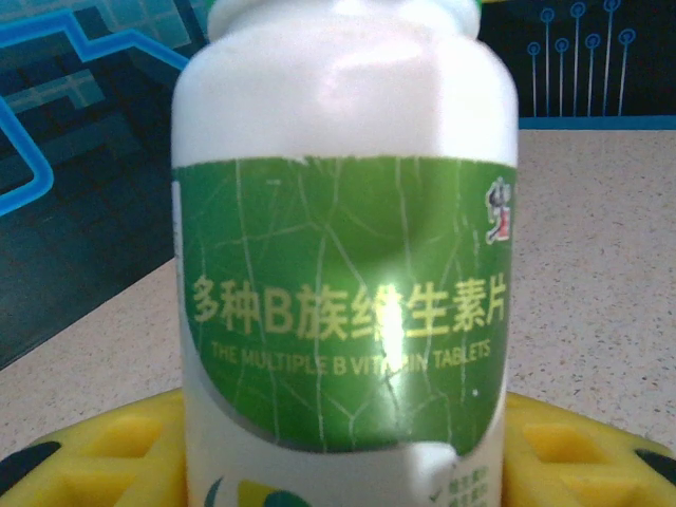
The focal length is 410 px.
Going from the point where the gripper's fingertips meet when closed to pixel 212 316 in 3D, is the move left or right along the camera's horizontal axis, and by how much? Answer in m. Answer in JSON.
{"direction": "left", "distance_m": 0.016}

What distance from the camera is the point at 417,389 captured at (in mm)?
47

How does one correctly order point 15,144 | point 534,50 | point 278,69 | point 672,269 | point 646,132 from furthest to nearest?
point 534,50 → point 646,132 → point 15,144 → point 672,269 → point 278,69

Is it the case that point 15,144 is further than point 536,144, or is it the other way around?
point 536,144

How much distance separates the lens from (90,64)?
447 mm

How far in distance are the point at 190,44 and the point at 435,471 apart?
584 millimetres

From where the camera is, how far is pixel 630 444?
0.063m

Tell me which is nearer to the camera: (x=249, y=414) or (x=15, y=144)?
(x=249, y=414)

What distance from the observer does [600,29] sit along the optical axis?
0.500 m

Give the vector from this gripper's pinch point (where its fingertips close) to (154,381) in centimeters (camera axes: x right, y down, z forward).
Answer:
(-16.1, 7.8, 26.3)

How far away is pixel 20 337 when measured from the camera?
1.473 ft

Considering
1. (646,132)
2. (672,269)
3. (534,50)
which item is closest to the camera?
(672,269)

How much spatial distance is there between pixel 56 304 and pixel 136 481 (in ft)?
1.668

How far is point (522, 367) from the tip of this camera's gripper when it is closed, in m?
0.213

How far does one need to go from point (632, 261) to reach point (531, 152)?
0.772ft

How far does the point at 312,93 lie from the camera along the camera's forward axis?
0.044m

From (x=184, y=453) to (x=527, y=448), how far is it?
2.06 inches

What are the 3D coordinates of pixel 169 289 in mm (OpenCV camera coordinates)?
(-198, 44, 483)

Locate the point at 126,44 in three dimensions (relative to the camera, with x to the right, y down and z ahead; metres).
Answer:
(-0.243, -0.239, 0.467)

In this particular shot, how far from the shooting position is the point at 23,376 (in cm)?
42.0

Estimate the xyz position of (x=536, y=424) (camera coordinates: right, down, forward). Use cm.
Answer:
(3.4, 2.9, 6.9)

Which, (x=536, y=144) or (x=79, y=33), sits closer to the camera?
(x=79, y=33)

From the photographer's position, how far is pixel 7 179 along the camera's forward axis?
418 millimetres

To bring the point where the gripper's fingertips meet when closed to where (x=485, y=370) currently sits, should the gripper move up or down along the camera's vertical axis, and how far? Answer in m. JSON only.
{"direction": "up", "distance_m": 0.019}

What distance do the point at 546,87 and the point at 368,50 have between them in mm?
646

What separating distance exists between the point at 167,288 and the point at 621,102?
2.030 ft

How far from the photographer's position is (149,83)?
0.492m
